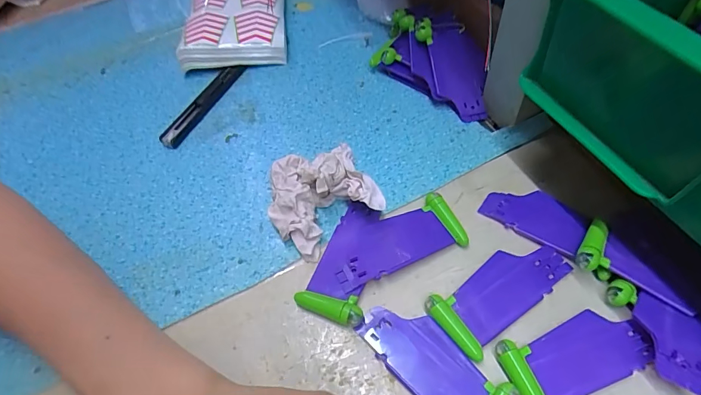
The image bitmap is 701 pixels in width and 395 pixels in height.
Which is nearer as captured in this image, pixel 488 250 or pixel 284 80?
pixel 488 250

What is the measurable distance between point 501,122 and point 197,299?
26.9cm

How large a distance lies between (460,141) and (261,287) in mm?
190

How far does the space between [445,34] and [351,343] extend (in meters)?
0.271

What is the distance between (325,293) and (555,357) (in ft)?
0.449

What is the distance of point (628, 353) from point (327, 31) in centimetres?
37.7

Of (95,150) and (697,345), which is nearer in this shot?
(697,345)

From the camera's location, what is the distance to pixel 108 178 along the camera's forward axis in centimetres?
33.2

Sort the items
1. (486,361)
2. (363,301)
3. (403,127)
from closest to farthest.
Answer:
(486,361), (363,301), (403,127)

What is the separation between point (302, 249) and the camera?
276 millimetres

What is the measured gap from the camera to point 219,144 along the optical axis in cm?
34.7

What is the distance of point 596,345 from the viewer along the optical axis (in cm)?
22.8

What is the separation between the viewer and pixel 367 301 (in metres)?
0.255

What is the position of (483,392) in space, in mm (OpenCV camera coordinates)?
(71, 105, 216)

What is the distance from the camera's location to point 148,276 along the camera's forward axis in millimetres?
280

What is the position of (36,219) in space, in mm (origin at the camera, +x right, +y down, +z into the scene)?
(-192, 14, 257)

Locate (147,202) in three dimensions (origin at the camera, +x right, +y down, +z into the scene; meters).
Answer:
(-0.154, 0.004, 0.316)

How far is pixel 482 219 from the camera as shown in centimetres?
28.9

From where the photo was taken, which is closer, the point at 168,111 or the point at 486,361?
the point at 486,361

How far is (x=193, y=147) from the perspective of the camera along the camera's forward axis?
0.345m

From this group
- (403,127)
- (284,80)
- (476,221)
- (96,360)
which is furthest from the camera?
(284,80)

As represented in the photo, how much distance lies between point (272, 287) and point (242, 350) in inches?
1.66

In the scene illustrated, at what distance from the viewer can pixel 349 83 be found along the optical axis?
37.9 centimetres
